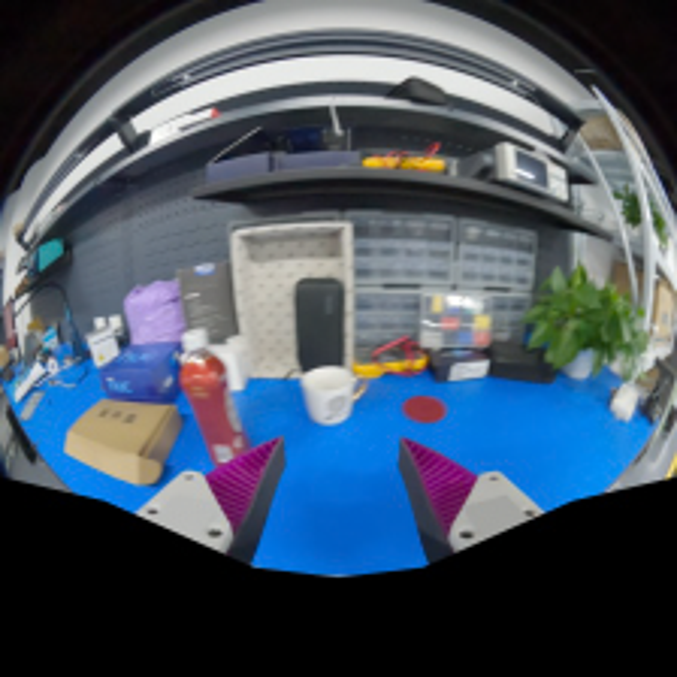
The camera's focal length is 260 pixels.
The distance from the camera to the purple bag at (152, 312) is 0.572m.
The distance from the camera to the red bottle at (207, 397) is 0.296m.
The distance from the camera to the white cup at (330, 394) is 0.426m.
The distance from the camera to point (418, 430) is 0.441m.
